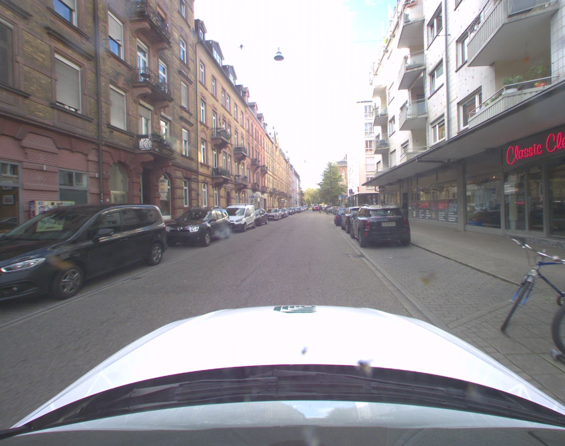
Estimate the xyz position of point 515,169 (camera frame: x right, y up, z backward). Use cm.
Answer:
(850, 195, -899)

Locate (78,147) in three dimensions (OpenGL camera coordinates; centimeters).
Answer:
(-825, 306, -1054)

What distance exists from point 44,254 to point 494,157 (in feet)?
44.6

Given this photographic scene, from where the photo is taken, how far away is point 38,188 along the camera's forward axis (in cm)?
910

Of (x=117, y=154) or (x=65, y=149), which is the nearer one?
(x=65, y=149)

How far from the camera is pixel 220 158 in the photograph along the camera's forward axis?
2559 centimetres

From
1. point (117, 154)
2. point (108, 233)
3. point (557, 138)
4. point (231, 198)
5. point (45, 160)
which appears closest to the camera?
point (108, 233)

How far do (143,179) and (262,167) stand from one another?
30.9m

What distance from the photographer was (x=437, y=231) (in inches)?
474

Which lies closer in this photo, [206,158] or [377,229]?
[377,229]

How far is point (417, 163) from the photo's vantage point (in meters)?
13.5

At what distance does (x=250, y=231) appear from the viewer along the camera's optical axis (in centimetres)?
1718

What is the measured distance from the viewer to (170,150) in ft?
55.0

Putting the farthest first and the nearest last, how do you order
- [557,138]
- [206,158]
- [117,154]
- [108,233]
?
[206,158], [117,154], [557,138], [108,233]

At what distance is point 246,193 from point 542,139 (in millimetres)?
30229

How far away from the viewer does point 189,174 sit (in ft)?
63.9

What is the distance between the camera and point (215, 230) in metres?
12.2

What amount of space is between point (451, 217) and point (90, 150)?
17137mm

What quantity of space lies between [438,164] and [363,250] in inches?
325

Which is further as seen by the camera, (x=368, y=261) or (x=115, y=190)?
(x=115, y=190)

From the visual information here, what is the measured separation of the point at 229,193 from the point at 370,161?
78.6ft

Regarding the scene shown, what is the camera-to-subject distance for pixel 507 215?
30.5 ft

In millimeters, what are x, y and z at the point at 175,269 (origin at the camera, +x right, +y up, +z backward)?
(-2815, -1195, -7014)
